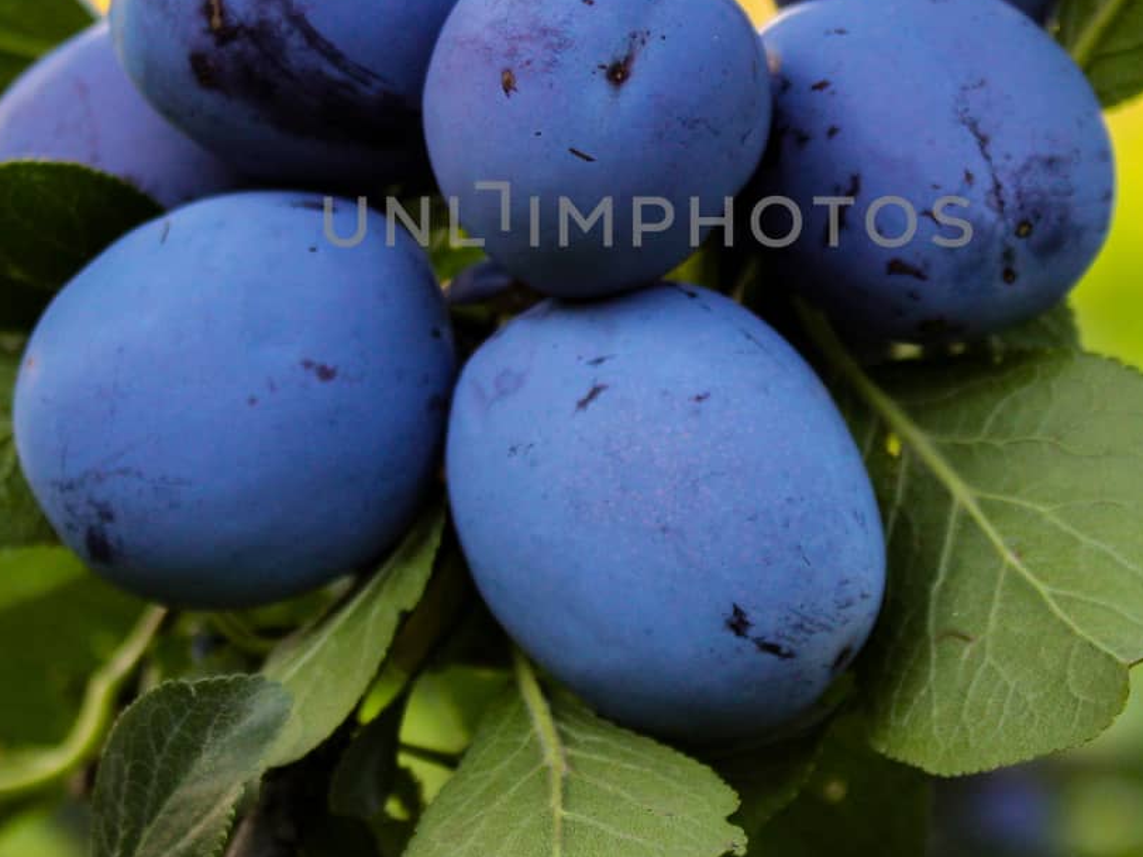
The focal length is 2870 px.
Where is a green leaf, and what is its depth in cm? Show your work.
Pixel: (1036, 553)
Edges: (950, 774), (1104, 358)
Span in the image = sqrt((1104 - 950)**2 + (774 - 358)**2) = 444 px
Physical span ~ 3.9 cm
Depth = focal length * physical span / span in the image = 2870 * 3.9 / 444 = 25.2 cm
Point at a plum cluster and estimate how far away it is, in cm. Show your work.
Pixel: (581, 233)
Edges: (30, 350), (1104, 124)
Span in the image = sqrt((1104 - 30)**2 + (350 - 124)**2) = 1098 px
Physical span ~ 9.8 cm
Depth = focal length * physical span / span in the image = 2870 * 9.8 / 1098 = 25.6 cm
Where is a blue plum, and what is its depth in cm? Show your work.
Pixel: (664, 510)
Edges: (515, 320), (818, 695)
Span in the image = sqrt((818 - 515)**2 + (695 - 320)**2) = 482 px
Physical span ~ 4.1 cm
Depth = focal length * physical span / span in the image = 2870 * 4.1 / 482 = 24.4 cm
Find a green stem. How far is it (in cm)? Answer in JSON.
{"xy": [78, 737], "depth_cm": 30.8}
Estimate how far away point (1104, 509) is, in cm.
25.8
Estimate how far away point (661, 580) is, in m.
0.24
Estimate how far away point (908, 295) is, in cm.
26.4
